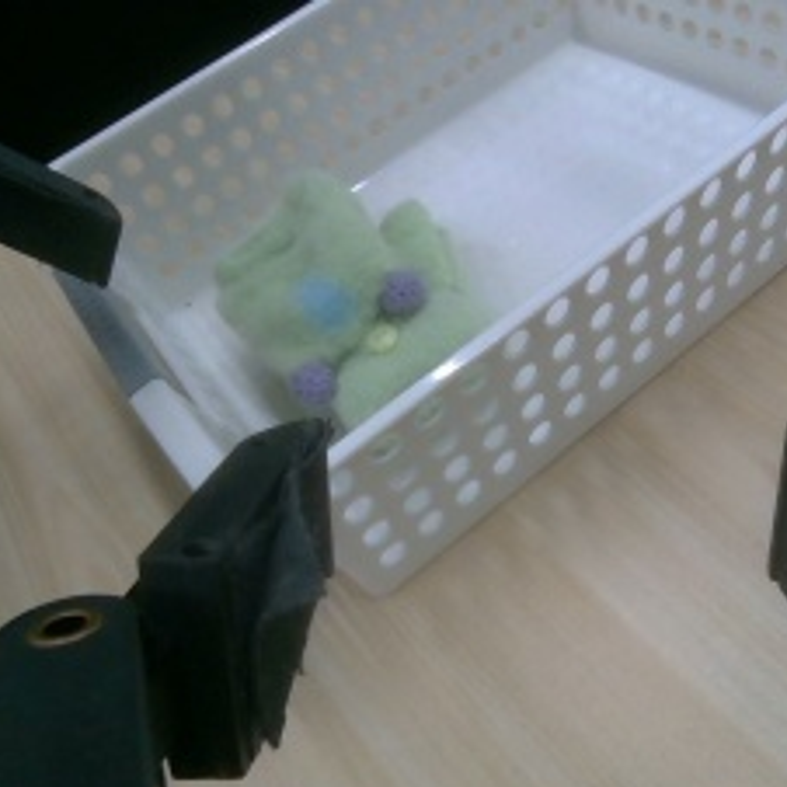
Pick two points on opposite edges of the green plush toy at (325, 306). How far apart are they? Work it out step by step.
Physical span ≈ 8.4 cm
Edge pixels: (263, 361), (429, 218)
Span in pixels = √((429 - 263)² + (361 - 218)²) = 219 px
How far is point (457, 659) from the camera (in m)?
0.231
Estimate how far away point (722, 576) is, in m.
0.225
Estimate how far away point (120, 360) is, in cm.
22.2
